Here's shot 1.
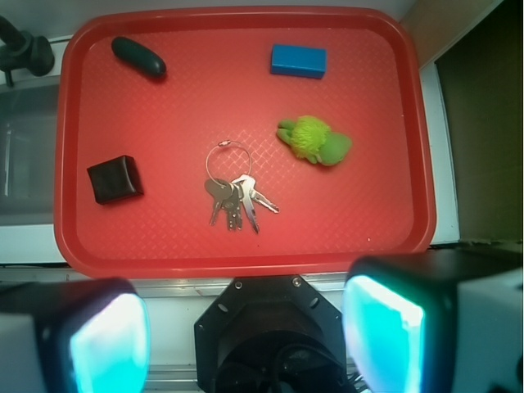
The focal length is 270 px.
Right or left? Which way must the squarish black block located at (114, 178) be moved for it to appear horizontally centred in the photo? Right
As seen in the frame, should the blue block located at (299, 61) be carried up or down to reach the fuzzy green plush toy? Down
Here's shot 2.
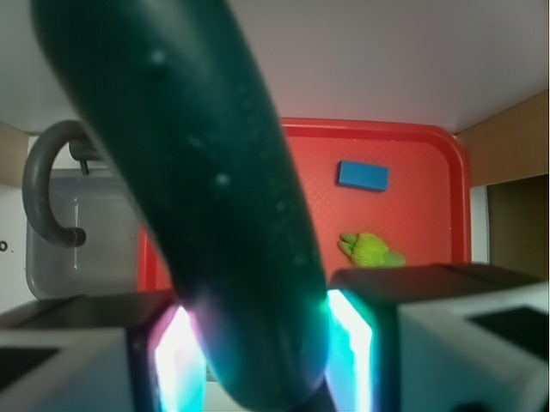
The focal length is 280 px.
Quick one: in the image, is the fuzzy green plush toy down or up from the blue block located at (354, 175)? Down
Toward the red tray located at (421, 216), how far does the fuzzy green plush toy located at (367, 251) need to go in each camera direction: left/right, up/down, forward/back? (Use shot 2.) 3.2 in right, 1.5 in up and 1.3 in forward
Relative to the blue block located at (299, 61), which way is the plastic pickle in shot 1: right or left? Left
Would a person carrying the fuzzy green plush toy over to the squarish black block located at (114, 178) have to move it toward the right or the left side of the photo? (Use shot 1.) Left
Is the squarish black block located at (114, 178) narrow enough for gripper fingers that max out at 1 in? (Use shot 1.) No
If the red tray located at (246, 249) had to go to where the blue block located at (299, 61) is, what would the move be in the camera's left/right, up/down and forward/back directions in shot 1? 2.3 in right, 8.1 in up and 0.2 in forward
